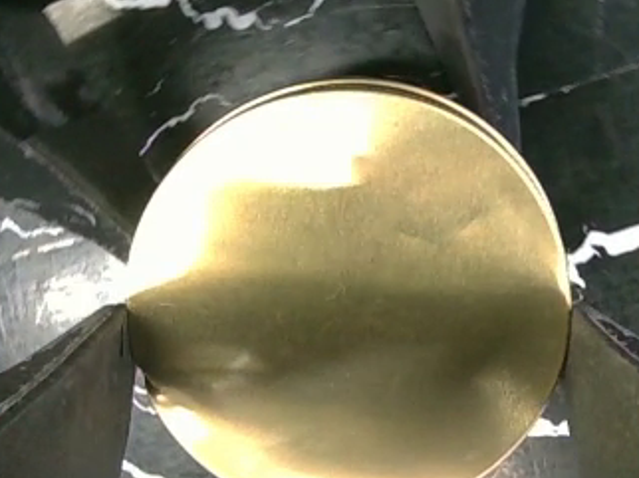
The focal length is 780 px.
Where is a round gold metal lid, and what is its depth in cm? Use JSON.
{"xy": [348, 302], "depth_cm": 13.9}
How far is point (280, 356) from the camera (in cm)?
14.2
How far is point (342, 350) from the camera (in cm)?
14.1
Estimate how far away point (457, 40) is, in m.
0.15
